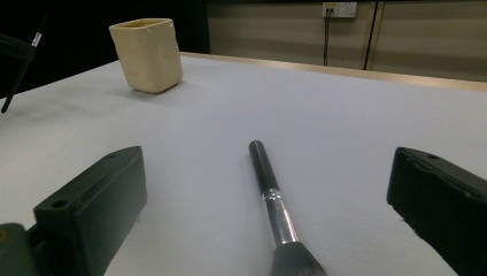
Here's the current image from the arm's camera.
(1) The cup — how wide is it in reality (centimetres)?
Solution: 9.8
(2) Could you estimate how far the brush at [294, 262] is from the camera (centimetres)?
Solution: 14.2
